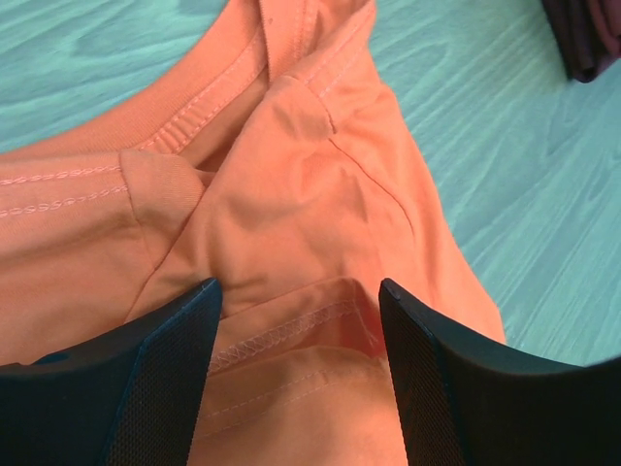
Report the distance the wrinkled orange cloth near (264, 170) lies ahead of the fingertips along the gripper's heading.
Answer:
roughly 3.1 cm
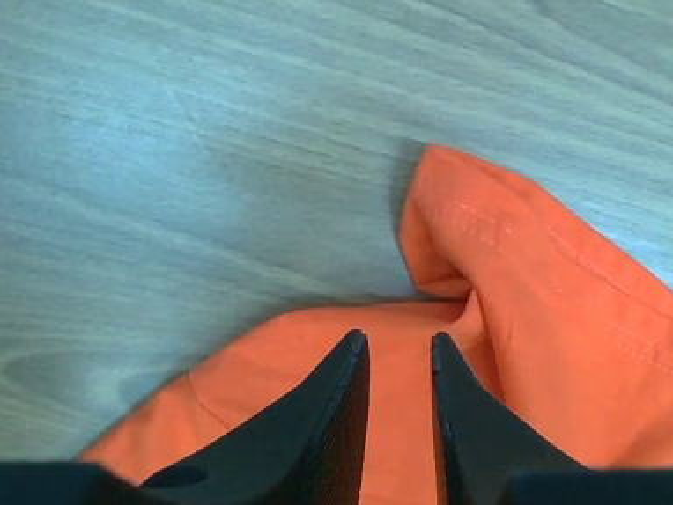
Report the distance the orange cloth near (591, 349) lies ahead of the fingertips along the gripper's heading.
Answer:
roughly 6.0 cm
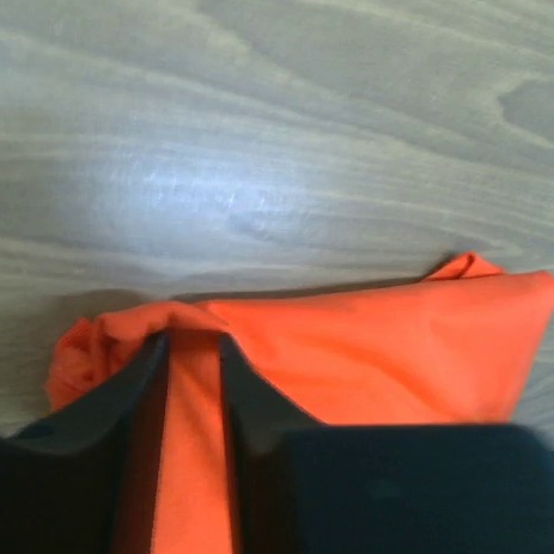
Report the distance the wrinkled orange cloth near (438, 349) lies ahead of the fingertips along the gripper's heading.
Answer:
roughly 2.4 cm
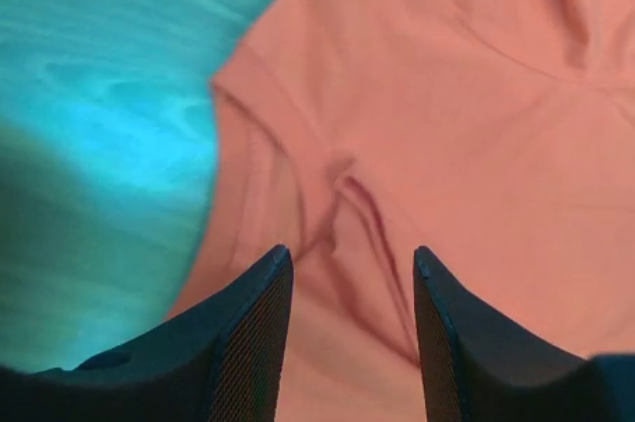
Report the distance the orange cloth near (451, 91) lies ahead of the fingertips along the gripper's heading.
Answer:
roughly 15.8 cm
